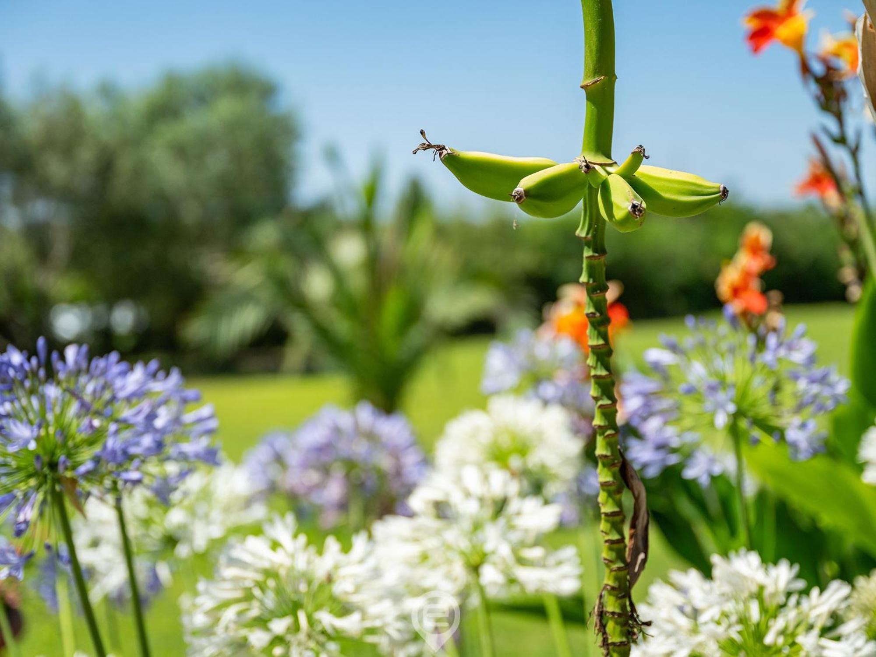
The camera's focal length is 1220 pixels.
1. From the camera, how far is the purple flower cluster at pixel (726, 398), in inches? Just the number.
43.5
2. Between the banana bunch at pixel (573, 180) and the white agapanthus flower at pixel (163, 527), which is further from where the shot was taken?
white agapanthus flower
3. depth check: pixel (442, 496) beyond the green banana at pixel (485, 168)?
Yes.
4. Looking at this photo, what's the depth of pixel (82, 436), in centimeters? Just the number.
100.2
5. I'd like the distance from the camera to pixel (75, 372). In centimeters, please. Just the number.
101.4
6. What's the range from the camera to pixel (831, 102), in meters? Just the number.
1.382
